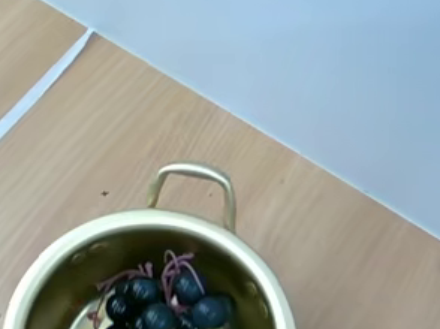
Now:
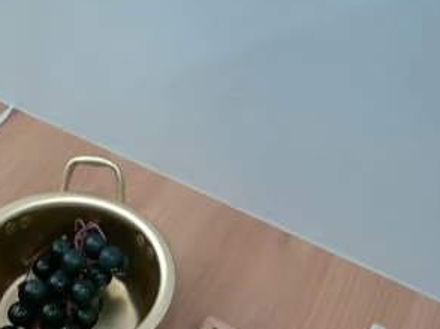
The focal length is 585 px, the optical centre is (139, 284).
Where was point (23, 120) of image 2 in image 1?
[104, 51]
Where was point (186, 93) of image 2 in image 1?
[341, 58]
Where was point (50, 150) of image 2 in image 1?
[138, 101]
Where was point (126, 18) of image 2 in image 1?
out of view
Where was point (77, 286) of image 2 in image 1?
out of view
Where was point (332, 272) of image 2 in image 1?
out of view
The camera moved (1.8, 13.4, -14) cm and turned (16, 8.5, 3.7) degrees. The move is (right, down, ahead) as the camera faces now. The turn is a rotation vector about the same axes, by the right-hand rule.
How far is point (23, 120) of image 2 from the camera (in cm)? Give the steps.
Match in image 1: (104, 51)
Lens distortion: small
Corrected for the turn = (104, 51) rotated by (-16, -8.5, -3.7) degrees = (11, 228)
Disparity in y = 228 - 120 = 108 px
Pixels from centre = 228 - 284 = -56 px
Depth = (focal length * move down - pixels from centre * move ahead) / disparity = (585 * 13.4 - (-56) * (-14)) / 108 = (7839 - 784) / 108 = 7055 / 108 = 65.3 cm
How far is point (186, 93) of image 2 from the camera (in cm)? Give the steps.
Match in image 1: (341, 58)
Lens distortion: small
Corrected for the turn = (341, 58) rotated by (-16, -8.5, -3.7) degrees = (230, 228)
Disparity in y = 228 - 93 = 135 px
Pixels from centre = 228 - 284 = -56 px
Depth = (focal length * move down - pixels from centre * move ahead) / disparity = (585 * 13.4 - (-56) * (-14)) / 135 = (7839 - 784) / 135 = 7055 / 135 = 52.3 cm
